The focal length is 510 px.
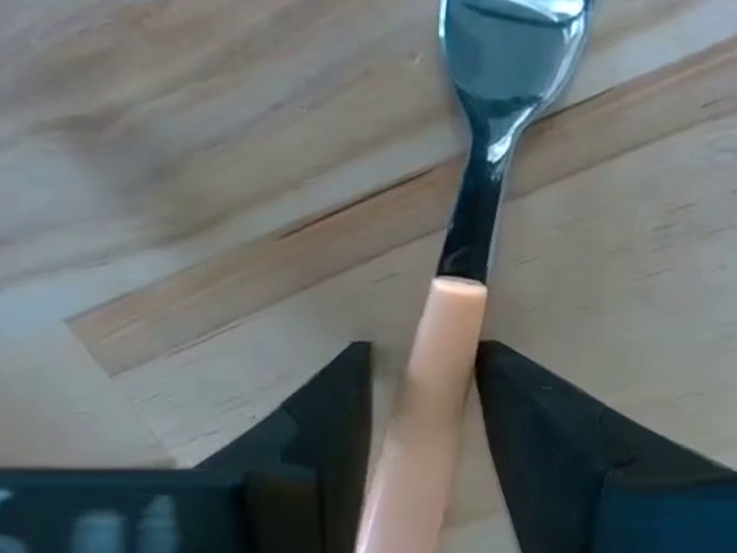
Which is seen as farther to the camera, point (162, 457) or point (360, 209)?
point (162, 457)

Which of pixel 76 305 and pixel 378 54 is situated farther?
pixel 76 305

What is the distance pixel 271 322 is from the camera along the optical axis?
0.110 metres

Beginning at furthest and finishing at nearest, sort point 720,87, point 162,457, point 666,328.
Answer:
point 162,457
point 666,328
point 720,87

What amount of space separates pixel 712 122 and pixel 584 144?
0.022 meters

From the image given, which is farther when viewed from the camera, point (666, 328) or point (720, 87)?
point (666, 328)

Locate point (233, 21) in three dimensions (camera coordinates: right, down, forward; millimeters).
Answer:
(-22, -42, 86)

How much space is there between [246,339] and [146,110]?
49 mm

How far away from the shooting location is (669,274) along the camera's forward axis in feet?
0.329

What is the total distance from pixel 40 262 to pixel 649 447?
0.114 meters

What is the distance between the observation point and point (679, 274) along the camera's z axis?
3.94 inches

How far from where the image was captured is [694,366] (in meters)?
0.109

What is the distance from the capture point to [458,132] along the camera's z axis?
91 millimetres

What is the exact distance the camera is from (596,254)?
9.9cm

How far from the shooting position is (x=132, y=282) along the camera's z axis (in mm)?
108

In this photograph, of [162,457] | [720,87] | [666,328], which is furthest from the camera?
[162,457]

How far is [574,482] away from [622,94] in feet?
0.211

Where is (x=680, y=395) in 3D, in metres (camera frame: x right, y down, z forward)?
(0.070, 0.027, 0.112)

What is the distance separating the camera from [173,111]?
0.303ft

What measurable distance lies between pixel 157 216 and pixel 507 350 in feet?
0.240

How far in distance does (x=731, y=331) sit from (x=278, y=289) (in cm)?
9.5

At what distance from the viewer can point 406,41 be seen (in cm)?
8.5

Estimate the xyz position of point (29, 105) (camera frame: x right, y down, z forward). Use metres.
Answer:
(-0.061, -0.031, 0.093)
